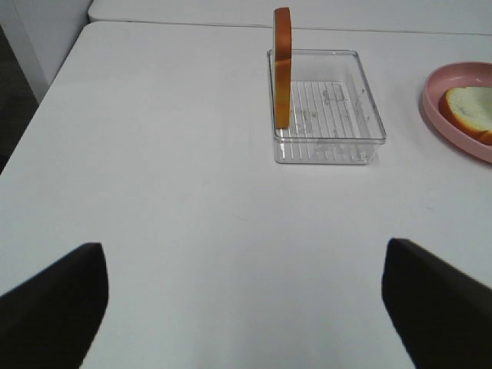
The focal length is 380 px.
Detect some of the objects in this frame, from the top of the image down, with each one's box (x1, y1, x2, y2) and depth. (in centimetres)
bread slice: [273, 8, 291, 128], 45.3 cm
pink plate: [422, 62, 492, 163], 58.1 cm
bread slice: [439, 87, 492, 145], 51.8 cm

